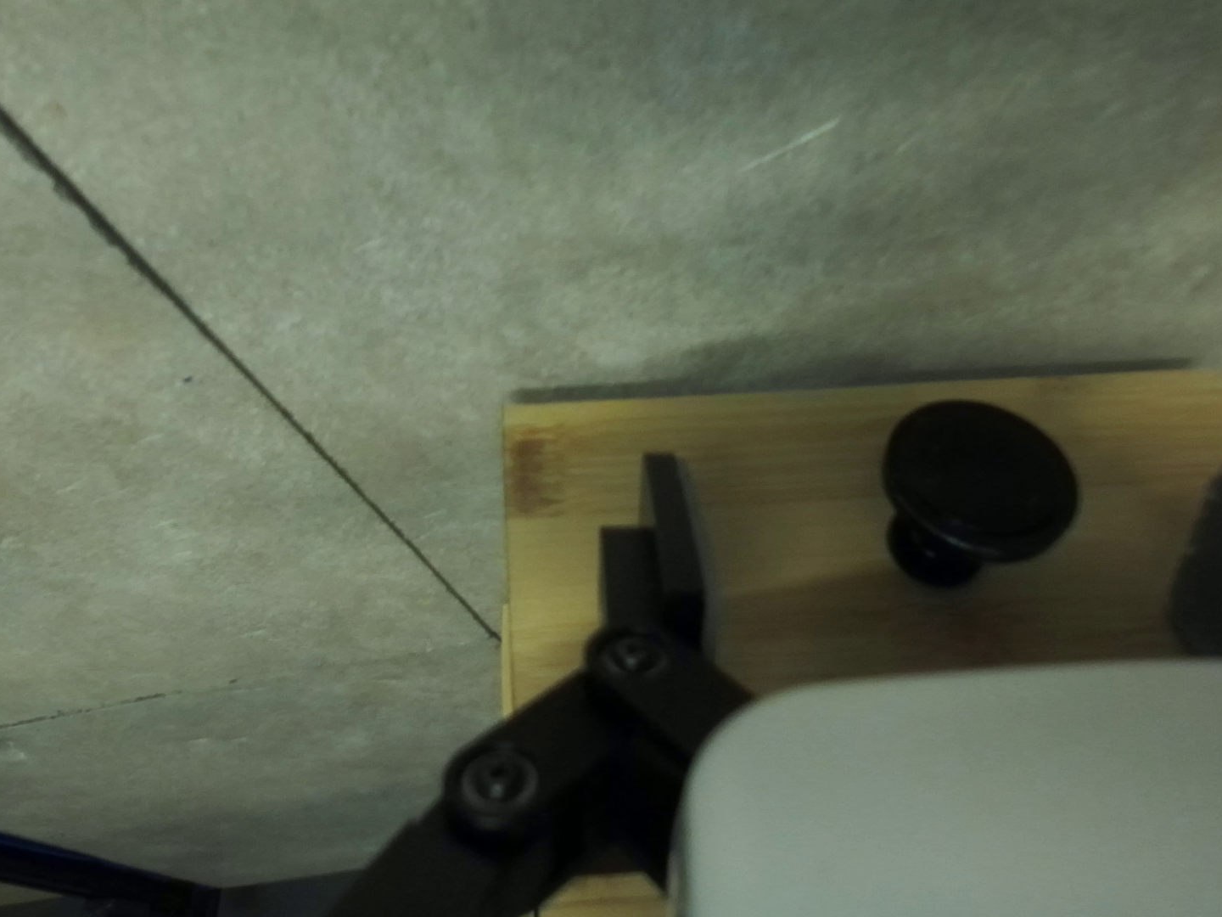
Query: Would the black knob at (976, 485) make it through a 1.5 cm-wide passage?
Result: No
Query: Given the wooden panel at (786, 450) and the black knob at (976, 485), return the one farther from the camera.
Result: The wooden panel
